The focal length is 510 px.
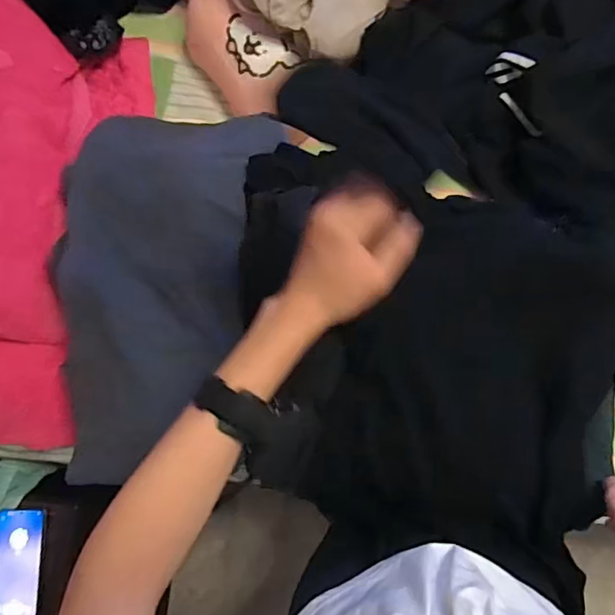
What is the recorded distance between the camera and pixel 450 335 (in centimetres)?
64.7

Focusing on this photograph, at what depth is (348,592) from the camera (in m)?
0.511

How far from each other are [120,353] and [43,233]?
0.272 metres

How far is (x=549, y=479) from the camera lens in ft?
2.006

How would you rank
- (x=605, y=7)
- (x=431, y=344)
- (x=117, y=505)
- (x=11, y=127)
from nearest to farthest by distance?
1. (x=117, y=505)
2. (x=431, y=344)
3. (x=605, y=7)
4. (x=11, y=127)

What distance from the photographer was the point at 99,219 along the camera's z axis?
697mm

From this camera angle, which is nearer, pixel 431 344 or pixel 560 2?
pixel 431 344

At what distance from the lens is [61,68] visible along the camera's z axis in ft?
2.738

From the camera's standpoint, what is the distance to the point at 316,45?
736 millimetres

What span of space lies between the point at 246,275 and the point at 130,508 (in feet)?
1.200

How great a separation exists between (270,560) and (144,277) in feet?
3.519

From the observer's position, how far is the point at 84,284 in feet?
2.223

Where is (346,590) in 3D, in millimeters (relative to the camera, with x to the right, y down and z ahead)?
(42, 295, 515)

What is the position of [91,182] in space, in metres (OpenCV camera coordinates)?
(-0.284, -0.164, 0.707)

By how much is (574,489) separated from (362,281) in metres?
0.442

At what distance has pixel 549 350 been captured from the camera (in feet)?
2.069

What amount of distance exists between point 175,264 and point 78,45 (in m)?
0.425

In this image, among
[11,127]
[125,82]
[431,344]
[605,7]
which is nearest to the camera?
[431,344]

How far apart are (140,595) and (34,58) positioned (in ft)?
2.620

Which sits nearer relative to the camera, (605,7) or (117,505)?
(117,505)

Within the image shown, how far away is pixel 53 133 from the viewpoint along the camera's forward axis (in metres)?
0.825

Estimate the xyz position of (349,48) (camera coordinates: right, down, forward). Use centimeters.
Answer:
(6.7, -38.5, 77.2)

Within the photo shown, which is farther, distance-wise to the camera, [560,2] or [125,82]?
[125,82]
